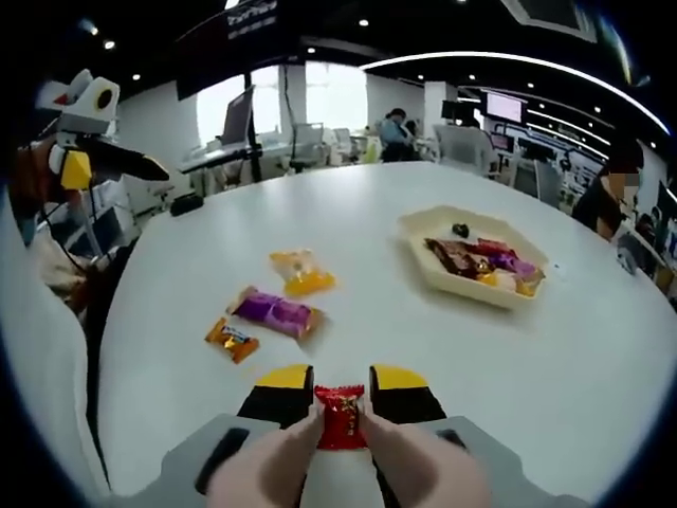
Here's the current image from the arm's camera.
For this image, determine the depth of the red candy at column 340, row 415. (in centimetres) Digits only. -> 10.3
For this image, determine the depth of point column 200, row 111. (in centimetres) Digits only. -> 276.7
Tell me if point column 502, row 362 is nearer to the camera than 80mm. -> no
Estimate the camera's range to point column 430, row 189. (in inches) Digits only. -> 20.9
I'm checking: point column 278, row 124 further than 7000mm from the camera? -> no
